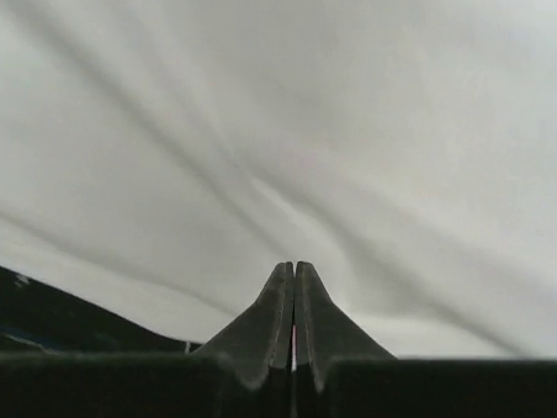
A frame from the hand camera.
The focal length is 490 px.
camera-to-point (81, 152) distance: 0.211 metres.
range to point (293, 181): 0.207 metres.
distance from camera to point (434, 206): 0.204 metres.
